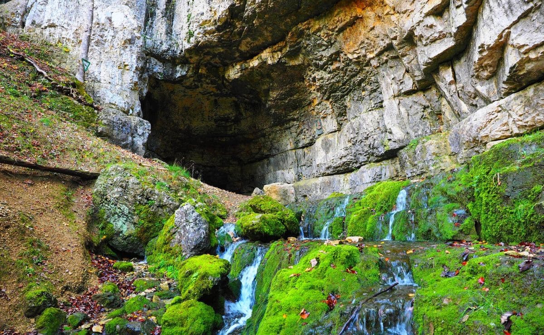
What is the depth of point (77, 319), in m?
5.059
